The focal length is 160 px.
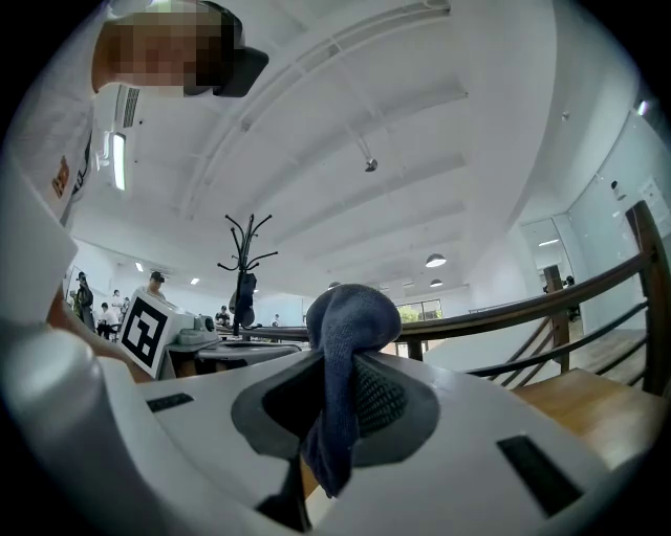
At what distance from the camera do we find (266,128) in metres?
2.171

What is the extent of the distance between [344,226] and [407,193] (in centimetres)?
209.6

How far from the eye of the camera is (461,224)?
4561 millimetres

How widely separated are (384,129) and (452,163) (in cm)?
197.9

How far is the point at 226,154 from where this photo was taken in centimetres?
240.5

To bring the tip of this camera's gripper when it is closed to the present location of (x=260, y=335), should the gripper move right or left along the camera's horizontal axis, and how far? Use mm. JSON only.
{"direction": "left", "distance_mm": 642}

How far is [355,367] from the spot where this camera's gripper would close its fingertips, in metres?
0.026

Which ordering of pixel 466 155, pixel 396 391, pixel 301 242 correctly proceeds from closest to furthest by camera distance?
pixel 396 391 < pixel 466 155 < pixel 301 242

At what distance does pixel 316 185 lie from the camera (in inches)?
139.54

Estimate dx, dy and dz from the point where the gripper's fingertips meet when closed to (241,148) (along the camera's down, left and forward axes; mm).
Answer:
(-2465, 1869, 2286)

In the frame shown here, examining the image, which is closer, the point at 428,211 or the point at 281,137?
the point at 281,137

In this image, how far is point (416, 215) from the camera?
4.466m

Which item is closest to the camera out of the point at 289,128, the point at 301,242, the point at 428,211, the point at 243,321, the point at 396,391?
the point at 396,391

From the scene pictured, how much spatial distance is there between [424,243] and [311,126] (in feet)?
17.783

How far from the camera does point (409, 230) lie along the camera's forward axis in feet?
16.599

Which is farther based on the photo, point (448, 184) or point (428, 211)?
point (428, 211)

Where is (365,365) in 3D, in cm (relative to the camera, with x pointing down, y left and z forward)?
(5.9, -1.7, 8.8)

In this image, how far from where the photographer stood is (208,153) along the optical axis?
222.8 centimetres

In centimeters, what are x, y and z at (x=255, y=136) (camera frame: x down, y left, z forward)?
(-250.8, 152.7, 225.6)

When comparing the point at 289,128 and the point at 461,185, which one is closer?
the point at 289,128

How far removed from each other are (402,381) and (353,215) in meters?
4.758

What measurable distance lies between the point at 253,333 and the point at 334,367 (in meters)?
1.495

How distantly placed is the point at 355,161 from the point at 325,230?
2412 millimetres

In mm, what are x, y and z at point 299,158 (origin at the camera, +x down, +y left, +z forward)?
(-2342, 786, 2879)

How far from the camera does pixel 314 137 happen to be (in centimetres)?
250.7

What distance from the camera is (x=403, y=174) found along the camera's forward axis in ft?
10.947

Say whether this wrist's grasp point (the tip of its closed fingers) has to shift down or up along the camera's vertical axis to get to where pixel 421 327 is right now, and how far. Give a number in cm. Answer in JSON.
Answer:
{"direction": "down", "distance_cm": 18.3}
